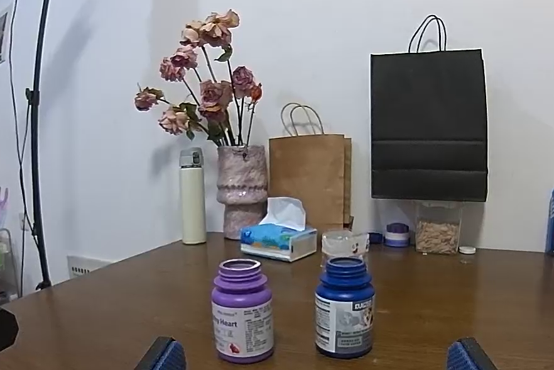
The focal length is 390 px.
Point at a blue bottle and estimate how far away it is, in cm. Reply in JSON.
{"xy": [345, 309], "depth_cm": 38.1}
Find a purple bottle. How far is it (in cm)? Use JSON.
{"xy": [242, 320], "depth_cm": 36.8}
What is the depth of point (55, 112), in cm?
128.5
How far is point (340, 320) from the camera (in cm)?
38.3
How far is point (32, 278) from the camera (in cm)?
152.8
